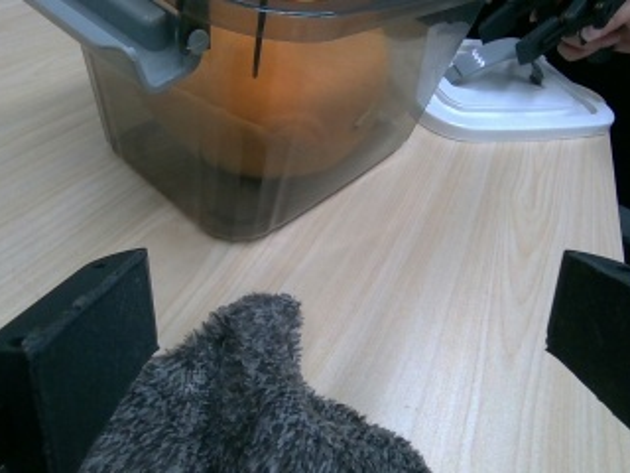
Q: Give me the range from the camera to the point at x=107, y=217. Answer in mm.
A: Maybe 223 millimetres.
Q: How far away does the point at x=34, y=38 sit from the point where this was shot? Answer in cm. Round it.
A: Estimated at 33 centimetres.
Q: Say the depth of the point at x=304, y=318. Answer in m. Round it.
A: Roughly 0.21 metres from the viewpoint.
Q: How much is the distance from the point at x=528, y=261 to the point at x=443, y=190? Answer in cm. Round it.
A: About 7 centimetres.
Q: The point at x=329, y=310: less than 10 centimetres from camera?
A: no
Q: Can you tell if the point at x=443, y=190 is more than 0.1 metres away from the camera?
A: yes
